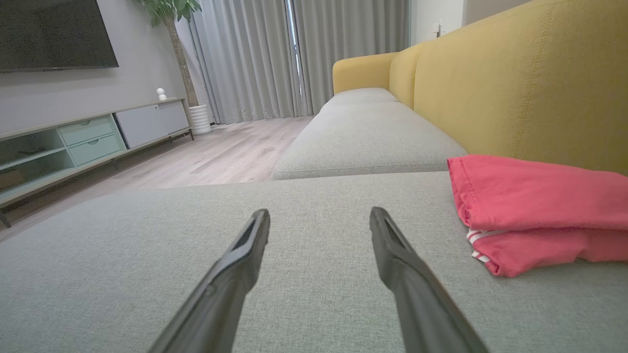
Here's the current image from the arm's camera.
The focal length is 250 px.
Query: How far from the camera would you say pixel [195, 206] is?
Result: 0.411m
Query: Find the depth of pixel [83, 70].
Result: 2.163m
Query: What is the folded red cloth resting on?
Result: A grey sofa seat
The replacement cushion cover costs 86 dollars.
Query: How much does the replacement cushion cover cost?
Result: The replacement cushion cover costs 86 dollars.
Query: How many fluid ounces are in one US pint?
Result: 16 fluid ounces
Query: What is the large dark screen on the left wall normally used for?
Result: Watching shows and films
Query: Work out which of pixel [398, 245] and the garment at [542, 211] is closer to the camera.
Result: pixel [398, 245]
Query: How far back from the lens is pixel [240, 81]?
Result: 3.782m
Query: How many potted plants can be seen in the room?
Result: There is one potted plant.
